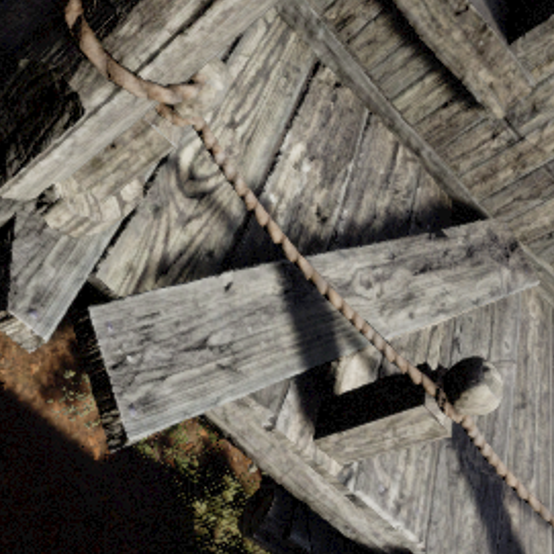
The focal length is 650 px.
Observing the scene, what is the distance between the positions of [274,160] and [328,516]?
5.58 feet

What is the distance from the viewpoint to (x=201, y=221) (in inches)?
113

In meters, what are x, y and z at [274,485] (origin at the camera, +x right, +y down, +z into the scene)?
(-0.04, 1.03, 3.53)

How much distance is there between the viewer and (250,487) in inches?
221

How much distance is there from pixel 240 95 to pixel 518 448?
2.60m

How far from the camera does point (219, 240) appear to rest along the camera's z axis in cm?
292

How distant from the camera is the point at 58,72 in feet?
5.85

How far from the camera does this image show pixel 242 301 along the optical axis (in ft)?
9.20

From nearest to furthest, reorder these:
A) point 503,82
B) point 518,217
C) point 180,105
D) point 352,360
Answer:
1. point 180,105
2. point 352,360
3. point 503,82
4. point 518,217

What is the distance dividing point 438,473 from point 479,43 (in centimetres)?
233

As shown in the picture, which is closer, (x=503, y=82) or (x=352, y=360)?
(x=352, y=360)

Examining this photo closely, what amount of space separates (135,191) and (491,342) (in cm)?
269

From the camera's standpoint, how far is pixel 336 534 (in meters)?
3.62

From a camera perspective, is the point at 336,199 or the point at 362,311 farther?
the point at 336,199

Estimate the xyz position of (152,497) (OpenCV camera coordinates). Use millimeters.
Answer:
(-977, 1639, 5127)

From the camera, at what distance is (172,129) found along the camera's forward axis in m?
2.08

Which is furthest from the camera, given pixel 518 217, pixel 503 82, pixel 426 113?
pixel 518 217

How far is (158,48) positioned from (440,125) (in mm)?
3000

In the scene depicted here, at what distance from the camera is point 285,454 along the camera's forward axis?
3013 mm

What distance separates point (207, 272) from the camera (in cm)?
281

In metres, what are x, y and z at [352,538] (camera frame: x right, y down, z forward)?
(0.31, 1.19, 3.36)

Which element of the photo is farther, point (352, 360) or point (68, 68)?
point (352, 360)

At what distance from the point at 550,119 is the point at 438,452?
2085 mm
